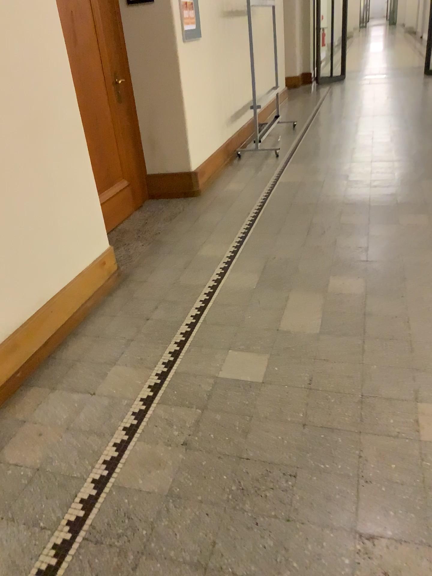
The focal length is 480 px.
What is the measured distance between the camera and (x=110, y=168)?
148 inches

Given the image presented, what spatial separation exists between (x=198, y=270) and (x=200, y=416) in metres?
1.28

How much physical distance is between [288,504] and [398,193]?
303cm

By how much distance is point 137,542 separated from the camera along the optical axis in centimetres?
144

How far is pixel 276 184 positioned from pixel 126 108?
146 centimetres

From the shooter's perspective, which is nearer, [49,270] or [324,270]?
[49,270]

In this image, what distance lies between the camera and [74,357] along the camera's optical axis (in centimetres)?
231

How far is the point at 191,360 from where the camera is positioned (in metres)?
2.21

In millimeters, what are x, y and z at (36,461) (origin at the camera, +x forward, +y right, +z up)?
(1756, -656, -658)

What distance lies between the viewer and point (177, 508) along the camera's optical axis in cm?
153

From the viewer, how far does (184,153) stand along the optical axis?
4.23m

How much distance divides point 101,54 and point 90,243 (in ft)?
5.39

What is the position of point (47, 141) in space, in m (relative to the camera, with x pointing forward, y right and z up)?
(2.30, -0.81, 0.67)

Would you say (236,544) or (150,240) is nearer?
(236,544)

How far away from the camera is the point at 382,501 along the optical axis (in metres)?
1.48

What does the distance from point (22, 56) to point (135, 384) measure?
5.00ft

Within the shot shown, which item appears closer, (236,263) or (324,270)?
(324,270)

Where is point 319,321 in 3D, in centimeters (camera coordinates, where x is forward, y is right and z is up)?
(238, 52, -20)

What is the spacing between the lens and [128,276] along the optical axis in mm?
3023

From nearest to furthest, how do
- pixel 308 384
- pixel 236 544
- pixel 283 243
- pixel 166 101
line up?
pixel 236 544 → pixel 308 384 → pixel 283 243 → pixel 166 101

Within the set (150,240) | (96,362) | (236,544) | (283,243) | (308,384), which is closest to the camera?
(236,544)

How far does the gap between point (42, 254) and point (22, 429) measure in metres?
0.84

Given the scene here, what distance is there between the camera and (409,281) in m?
2.62
